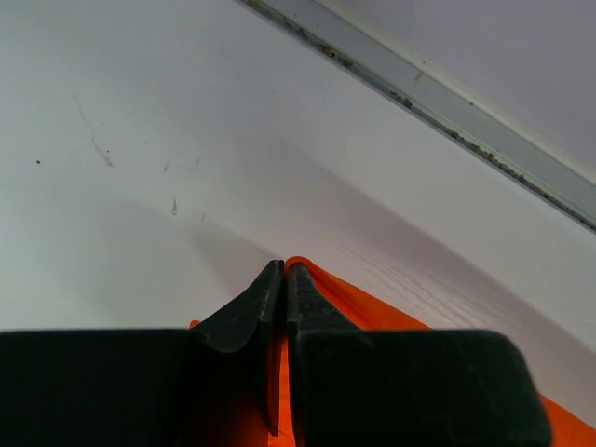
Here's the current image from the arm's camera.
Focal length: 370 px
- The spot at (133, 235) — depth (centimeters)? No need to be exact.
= 23
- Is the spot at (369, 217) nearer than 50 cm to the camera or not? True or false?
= true
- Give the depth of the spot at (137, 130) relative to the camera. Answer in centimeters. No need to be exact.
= 23
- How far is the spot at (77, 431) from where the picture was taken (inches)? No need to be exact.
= 1
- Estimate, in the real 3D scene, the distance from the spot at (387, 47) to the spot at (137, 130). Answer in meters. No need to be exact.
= 0.18
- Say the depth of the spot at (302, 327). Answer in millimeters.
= 81
